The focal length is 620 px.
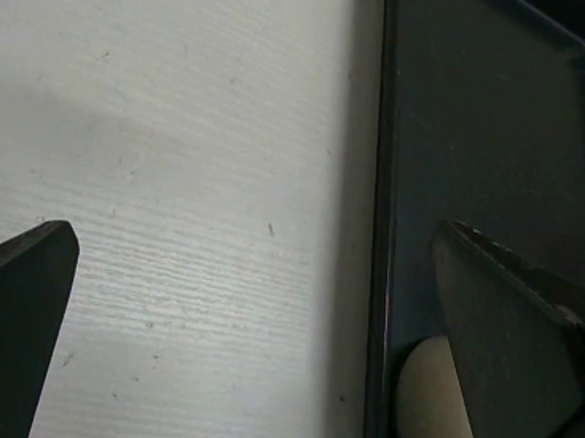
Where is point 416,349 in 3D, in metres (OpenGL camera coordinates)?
(0.054, -0.056, -0.278)

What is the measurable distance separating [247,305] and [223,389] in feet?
0.10

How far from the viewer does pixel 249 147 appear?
10.10 inches

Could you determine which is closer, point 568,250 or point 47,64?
point 47,64

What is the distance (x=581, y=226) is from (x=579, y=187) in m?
0.03

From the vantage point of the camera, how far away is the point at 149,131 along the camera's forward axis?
23.1cm

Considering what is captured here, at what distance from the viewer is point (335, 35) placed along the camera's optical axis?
30.2cm

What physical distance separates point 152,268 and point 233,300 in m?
0.03

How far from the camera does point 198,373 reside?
0.729ft

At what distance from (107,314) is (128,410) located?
1.24 inches

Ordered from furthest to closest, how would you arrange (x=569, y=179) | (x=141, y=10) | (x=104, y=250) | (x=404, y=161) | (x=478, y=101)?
(x=569, y=179)
(x=478, y=101)
(x=404, y=161)
(x=141, y=10)
(x=104, y=250)

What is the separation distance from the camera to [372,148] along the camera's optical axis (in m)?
0.30

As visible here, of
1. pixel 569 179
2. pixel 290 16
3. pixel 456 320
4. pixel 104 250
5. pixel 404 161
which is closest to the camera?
pixel 456 320

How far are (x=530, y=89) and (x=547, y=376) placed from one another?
338 mm

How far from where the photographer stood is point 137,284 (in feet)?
0.71

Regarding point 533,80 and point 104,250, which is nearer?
point 104,250

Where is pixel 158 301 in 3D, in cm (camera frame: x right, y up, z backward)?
(-4.7, -2.9, -22.0)

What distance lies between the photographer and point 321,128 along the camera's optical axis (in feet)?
0.93

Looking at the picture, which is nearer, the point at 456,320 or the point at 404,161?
the point at 456,320

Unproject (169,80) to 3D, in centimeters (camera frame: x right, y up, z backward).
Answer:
(-4.9, 5.5, -24.2)

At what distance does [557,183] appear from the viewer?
384 millimetres

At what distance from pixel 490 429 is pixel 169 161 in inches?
6.12

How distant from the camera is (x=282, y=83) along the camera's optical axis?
0.903 feet
